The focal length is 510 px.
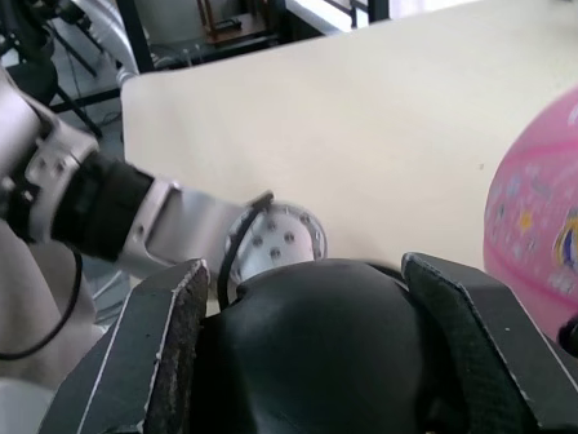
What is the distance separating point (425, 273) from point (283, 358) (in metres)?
0.031

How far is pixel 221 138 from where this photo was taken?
584mm

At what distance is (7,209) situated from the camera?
0.264m

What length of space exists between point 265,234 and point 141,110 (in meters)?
0.486

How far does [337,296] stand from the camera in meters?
0.080

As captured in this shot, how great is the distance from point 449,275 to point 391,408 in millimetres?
25

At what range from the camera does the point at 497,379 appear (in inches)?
2.55

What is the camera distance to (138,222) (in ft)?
0.900

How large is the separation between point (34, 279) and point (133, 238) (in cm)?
62.0

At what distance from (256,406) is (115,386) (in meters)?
0.020

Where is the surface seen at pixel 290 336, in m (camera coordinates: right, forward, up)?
(0.000, 0.075, -0.018)

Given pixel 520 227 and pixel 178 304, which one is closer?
pixel 178 304

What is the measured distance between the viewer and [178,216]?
0.286m

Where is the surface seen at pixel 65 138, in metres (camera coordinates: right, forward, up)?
(-0.125, 0.274, 0.044)

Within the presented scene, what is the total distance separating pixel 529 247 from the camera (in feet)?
0.782

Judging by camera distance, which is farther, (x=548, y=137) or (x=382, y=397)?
(x=548, y=137)

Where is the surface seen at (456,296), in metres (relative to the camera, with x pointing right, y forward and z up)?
(0.025, 0.078, -0.012)

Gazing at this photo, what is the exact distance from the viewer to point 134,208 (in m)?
0.275

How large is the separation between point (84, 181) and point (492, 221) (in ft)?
0.717

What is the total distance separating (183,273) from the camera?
0.282ft

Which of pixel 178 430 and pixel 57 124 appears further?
pixel 57 124
